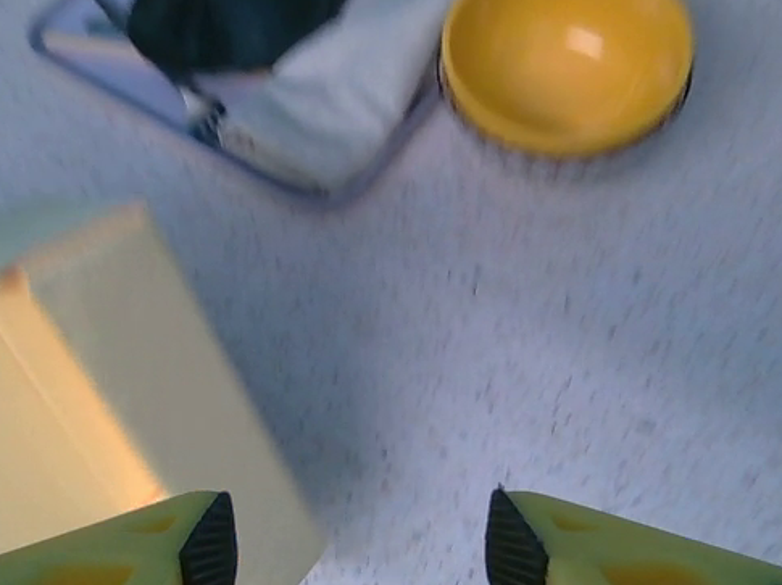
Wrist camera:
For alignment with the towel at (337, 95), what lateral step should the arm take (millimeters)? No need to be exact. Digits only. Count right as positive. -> -11
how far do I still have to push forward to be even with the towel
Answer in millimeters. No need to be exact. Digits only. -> 305
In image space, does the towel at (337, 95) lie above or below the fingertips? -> above
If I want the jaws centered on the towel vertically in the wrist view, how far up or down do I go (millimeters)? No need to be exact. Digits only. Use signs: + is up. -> +11
